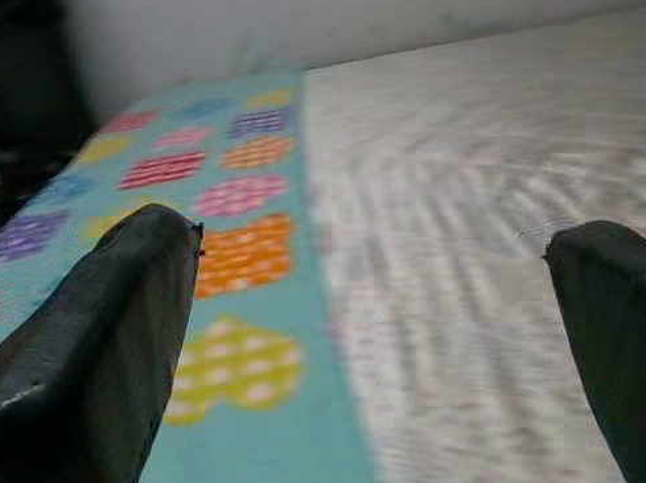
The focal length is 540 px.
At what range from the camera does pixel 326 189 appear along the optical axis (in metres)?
0.68

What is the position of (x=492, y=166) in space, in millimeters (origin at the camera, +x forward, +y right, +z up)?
(647, 207, 91)

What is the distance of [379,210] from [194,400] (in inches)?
11.93

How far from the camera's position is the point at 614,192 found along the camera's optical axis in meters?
0.54

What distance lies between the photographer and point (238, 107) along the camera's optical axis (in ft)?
3.60

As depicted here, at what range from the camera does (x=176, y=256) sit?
91mm

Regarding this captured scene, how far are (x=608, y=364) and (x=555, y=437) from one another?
26.6 cm

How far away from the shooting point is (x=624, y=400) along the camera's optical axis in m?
0.08

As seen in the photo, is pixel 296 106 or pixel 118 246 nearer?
pixel 118 246

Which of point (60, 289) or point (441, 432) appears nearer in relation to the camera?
point (60, 289)

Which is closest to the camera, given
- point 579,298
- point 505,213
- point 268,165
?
point 579,298

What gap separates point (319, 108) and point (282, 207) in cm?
40.9

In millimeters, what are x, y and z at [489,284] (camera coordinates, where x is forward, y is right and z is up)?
(451, 140, -36)

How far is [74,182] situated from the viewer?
2.870ft

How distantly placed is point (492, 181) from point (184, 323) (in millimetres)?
565

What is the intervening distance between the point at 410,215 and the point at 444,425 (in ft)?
0.92

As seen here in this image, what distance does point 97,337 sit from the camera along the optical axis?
63mm

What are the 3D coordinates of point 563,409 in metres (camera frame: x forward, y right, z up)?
(0.331, 0.147, -0.103)

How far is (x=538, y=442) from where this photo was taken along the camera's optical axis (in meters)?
0.32

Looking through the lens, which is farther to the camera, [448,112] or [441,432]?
[448,112]

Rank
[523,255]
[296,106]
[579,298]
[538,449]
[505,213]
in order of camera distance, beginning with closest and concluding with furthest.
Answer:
[579,298]
[538,449]
[523,255]
[505,213]
[296,106]

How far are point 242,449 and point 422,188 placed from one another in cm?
38.6

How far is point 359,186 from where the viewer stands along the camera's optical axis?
0.67 m
